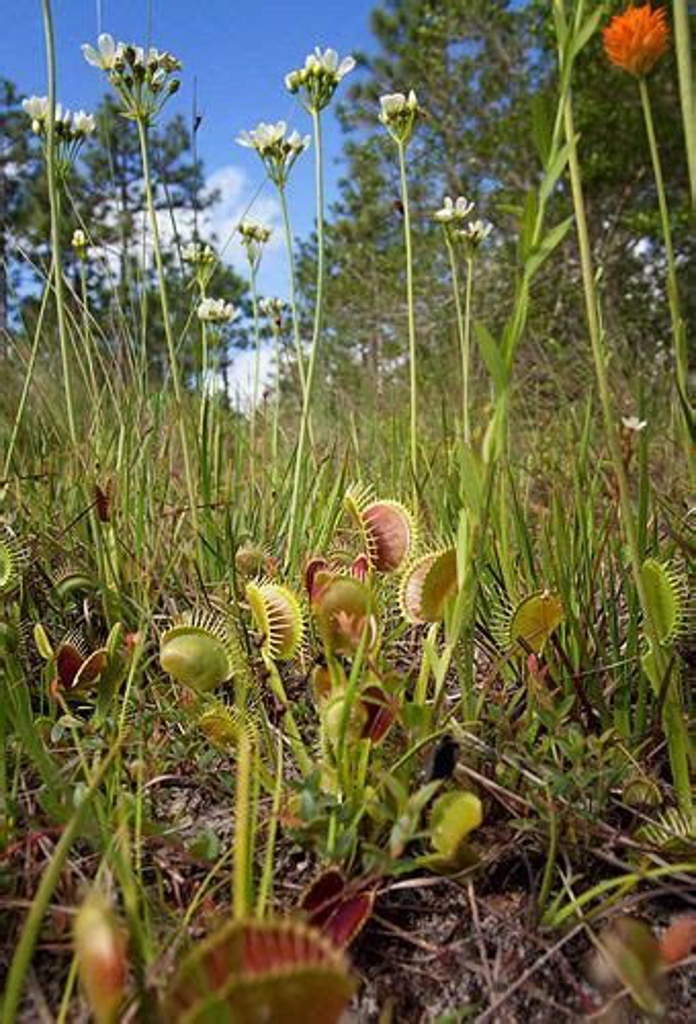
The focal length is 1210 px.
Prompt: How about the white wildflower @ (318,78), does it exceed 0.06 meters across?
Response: No.

